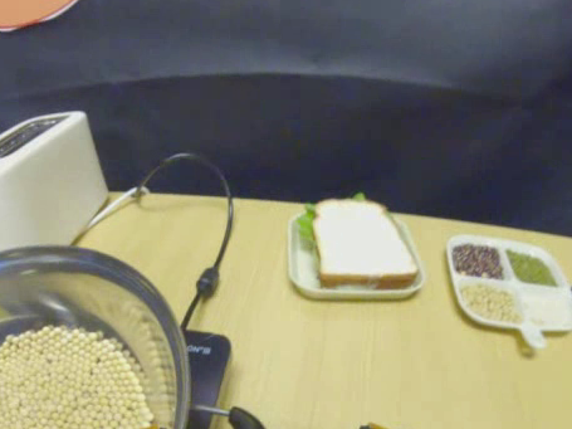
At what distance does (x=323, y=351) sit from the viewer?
1.144 ft

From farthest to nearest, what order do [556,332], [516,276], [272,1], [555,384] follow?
[272,1] → [516,276] → [556,332] → [555,384]

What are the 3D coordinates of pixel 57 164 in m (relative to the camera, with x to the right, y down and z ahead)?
(-0.282, -0.082, 0.445)

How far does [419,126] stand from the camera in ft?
1.98

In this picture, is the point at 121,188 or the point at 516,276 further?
the point at 121,188

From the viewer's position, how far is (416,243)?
50.1 centimetres

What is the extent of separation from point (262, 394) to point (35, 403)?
184 mm

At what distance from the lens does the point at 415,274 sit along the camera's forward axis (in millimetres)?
399

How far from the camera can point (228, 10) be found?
52.8cm

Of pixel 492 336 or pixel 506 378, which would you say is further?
pixel 492 336

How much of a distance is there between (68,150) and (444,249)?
508 mm

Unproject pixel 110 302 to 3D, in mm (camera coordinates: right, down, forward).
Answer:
(-122, 66, 254)

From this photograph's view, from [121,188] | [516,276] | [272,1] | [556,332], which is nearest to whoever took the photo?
[556,332]

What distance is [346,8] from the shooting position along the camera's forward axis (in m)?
0.52

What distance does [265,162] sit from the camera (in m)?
0.66

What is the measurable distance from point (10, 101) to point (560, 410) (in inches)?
37.57

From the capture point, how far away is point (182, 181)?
664 millimetres

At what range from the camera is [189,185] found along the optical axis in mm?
667

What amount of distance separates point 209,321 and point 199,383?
12.9 cm

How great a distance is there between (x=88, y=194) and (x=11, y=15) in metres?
0.43

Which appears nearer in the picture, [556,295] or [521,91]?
[556,295]

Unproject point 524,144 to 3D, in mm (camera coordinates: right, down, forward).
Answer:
(398, -150, 586)

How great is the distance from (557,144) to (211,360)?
65.9 cm
